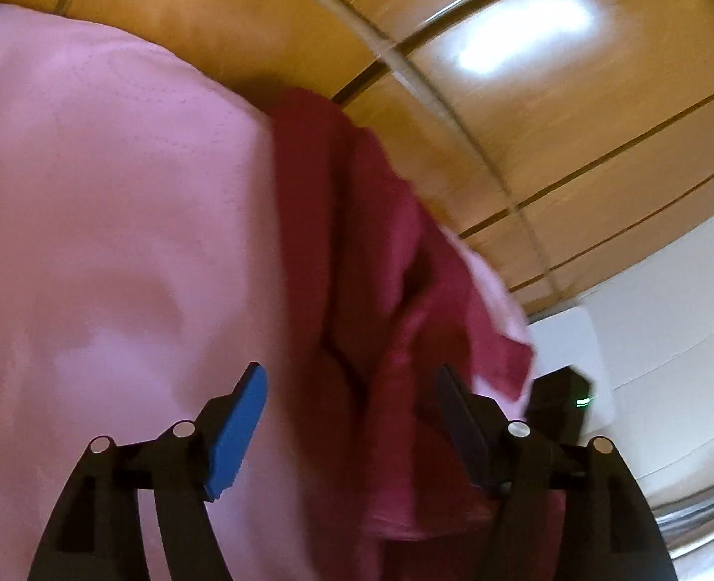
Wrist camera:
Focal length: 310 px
(1) Is it the case that the spot at <182, 183> is closer to the camera than the spot at <189, 324>?
(1) No
(2) Yes
Solution: (1) No
(2) Is it the case that the spot at <173, 273> is closer to the camera than the spot at <496, 261>?
(1) Yes
(2) No
Solution: (1) Yes
(3) Is it the case that the spot at <177, 327> is closer to the camera than the spot at <307, 355>?
(1) No
(2) Yes
Solution: (2) Yes
(4) I want to know how far the spot at <564, 124> is from the camera.
(1) 66.9 centimetres
(2) 34.7 centimetres
(3) 18.0 centimetres
(4) 128.9 centimetres
Solution: (2) 34.7 centimetres
